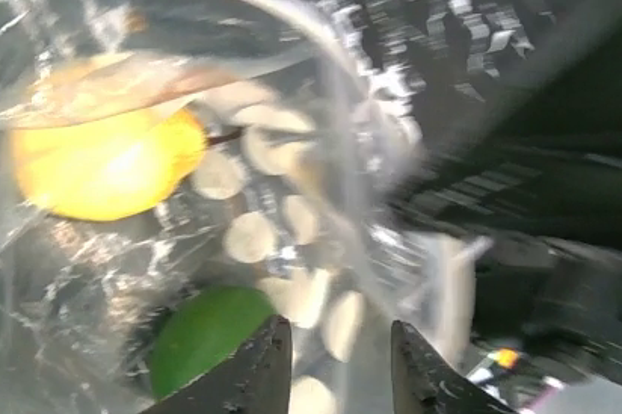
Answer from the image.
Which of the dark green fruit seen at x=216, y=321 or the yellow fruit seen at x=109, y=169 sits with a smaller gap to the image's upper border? the yellow fruit
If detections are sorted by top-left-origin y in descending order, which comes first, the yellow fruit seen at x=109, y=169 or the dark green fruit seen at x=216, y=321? the dark green fruit
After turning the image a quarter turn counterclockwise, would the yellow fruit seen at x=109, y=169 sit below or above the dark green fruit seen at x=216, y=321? below
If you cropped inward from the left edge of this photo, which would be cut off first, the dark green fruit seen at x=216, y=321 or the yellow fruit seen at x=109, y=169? the yellow fruit
